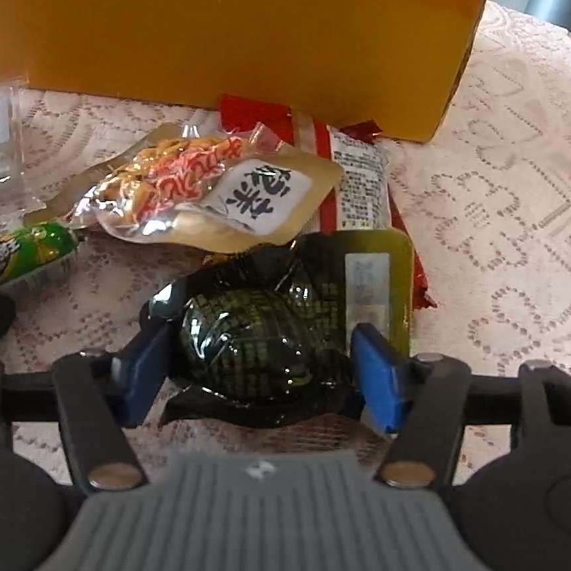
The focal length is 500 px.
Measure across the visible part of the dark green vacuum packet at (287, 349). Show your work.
Physical span ~ 4.9 cm
Edges: (275, 246), (297, 421)
Span in the image = sqrt((297 - 275)**2 + (421 - 246)**2) = 176 px
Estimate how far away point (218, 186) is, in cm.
17.8
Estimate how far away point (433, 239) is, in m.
0.216
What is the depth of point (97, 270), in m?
0.182
